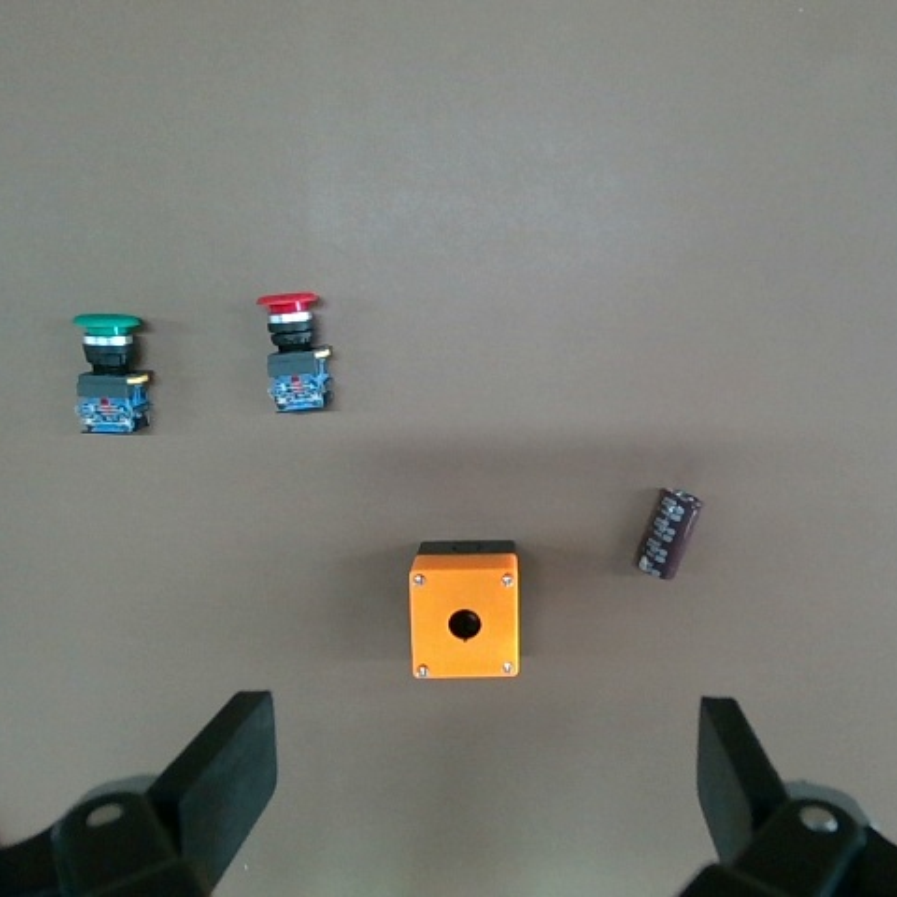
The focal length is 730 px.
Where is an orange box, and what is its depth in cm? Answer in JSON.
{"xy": [464, 589], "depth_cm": 48.1}
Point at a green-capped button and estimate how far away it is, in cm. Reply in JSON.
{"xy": [101, 326], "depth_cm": 46.3}
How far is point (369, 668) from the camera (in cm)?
55.7
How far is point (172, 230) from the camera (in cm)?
48.5
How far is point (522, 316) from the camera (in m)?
0.510
